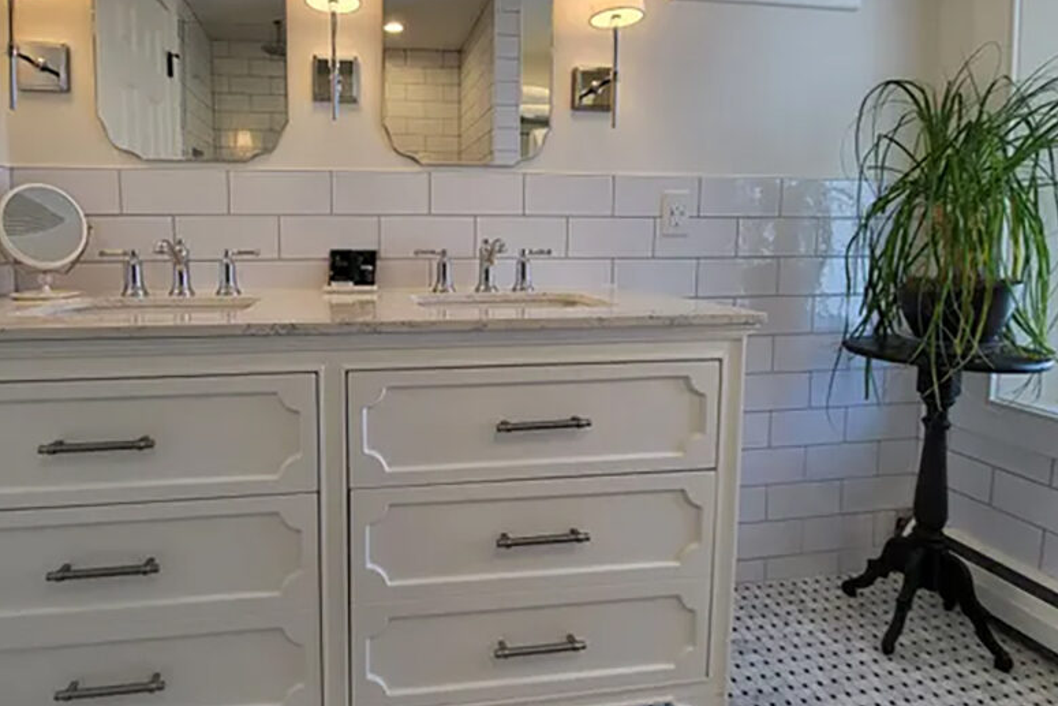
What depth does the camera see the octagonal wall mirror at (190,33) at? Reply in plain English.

It's 1.71 m away.

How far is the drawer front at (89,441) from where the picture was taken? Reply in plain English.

Roughly 1.21 m from the viewpoint.

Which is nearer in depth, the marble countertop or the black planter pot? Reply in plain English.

The nearer one is the marble countertop.

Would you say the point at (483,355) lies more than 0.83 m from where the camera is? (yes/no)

Yes

